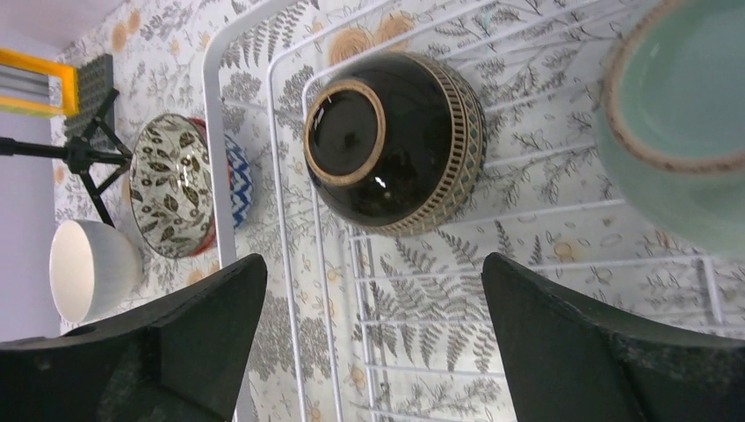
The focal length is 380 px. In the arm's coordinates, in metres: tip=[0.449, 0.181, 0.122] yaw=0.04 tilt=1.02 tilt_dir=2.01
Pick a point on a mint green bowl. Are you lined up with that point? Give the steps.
Mint green bowl: pixel (686, 124)
Going straight down, the gripper lands at: (471, 246)
Error right in the image ≈ 0.099 m
Error up in the image ≈ 0.041 m
Image right, in the arm's axes = (cos(yaw), sin(yaw)) = (cos(0.04), sin(0.04)) = (0.999, 0.040)
Image up, in the arm's axes = (-sin(yaw), cos(yaw)) = (-0.040, 0.999)
Move = error right · image right + error up · image up = 0.099 · (0.999, 0.040) + 0.041 · (-0.040, 0.999) = (0.097, 0.045) m
New position = tip + move = (0.449, 0.181) + (0.097, 0.045) = (0.546, 0.226) m
Length of the move = √(0.097² + 0.045²) = 0.107 m
Lined up (within 0.02 m)? 0.107 ≥ 0.02, so no
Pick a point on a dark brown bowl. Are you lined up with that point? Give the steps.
Dark brown bowl: pixel (395, 141)
Going straight down, the gripper lands at: (471, 246)
Error right in the image ≈ -0.008 m
Error up in the image ≈ 0.054 m
Image right, in the arm's axes = (cos(yaw), sin(yaw)) = (cos(0.04), sin(0.04)) = (0.999, 0.040)
Image up, in the arm's axes = (-sin(yaw), cos(yaw)) = (-0.040, 0.999)
Move = error right · image right + error up · image up = -0.008 · (0.999, 0.040) + 0.054 · (-0.040, 0.999) = (-0.010, 0.054) m
New position = tip + move = (0.449, 0.181) + (-0.010, 0.054) = (0.439, 0.235) m
Length of the move = √((-0.010)² + 0.054²) = 0.055 m
Lined up (within 0.02 m)? 0.055 ≥ 0.02, so no
